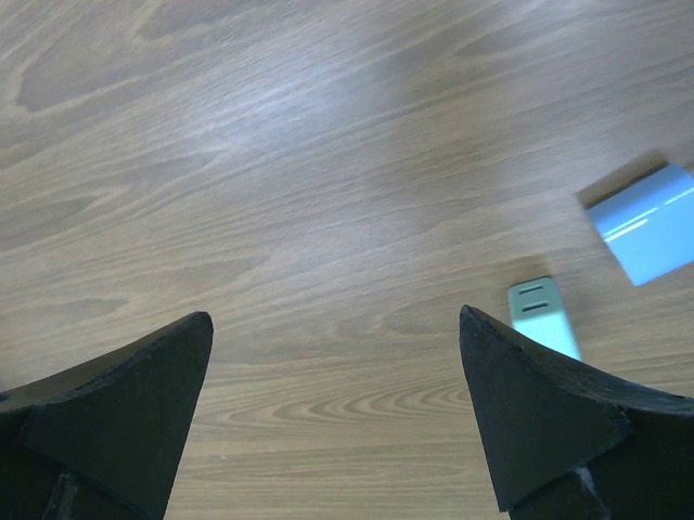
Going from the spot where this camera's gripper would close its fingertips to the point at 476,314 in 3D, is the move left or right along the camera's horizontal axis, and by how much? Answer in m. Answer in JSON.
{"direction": "right", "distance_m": 0.046}

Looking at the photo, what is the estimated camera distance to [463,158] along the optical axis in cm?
22.1

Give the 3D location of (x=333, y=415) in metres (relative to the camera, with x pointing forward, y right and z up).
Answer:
(0.336, -0.012, -0.120)

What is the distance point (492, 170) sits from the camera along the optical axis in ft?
0.72

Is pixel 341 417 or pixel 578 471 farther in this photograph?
pixel 341 417

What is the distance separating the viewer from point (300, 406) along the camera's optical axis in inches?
13.41

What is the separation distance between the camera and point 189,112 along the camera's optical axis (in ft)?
0.81

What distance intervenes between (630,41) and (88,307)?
0.39m

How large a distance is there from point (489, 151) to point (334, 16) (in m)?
0.10

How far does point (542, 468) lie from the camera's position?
0.08 m

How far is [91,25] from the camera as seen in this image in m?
0.24

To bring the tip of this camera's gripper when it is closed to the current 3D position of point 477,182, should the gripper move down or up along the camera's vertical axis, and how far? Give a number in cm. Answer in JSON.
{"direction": "up", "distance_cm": 6.2}

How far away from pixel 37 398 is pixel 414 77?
0.20m

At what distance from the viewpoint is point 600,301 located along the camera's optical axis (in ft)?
0.79

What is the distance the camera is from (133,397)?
98 millimetres

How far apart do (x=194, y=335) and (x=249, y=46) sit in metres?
0.16

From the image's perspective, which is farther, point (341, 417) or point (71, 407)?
point (341, 417)

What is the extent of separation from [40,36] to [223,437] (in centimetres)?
32.6

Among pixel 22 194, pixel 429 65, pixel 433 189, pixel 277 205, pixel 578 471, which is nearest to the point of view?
pixel 578 471

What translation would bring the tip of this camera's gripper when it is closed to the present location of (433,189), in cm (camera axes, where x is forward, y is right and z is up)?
(8.4, 5.1, 6.0)

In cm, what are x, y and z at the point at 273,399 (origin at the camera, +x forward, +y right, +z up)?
(34.4, -6.0, -10.9)

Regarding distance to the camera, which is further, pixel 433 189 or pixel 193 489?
pixel 193 489

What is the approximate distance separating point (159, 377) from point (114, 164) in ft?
0.71

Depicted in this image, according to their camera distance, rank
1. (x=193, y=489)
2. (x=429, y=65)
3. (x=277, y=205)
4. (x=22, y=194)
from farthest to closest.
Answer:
(x=193, y=489), (x=22, y=194), (x=277, y=205), (x=429, y=65)

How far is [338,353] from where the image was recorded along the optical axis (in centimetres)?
30.4

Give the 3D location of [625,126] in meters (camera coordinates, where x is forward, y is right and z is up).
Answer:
(0.197, 0.128, 0.064)

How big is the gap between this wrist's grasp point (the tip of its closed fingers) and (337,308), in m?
0.14
